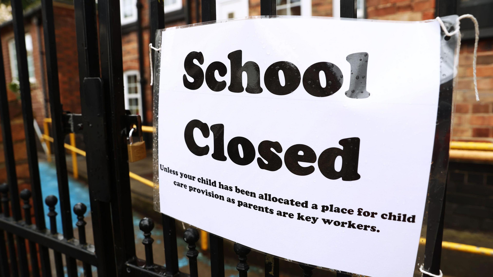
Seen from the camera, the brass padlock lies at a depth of 642 mm.
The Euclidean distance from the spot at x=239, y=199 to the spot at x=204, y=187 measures 68 mm.
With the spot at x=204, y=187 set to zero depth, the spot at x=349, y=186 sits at -111 mm.
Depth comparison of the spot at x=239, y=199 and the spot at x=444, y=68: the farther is the spot at x=239, y=199.
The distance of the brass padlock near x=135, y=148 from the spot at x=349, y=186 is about 382 mm.
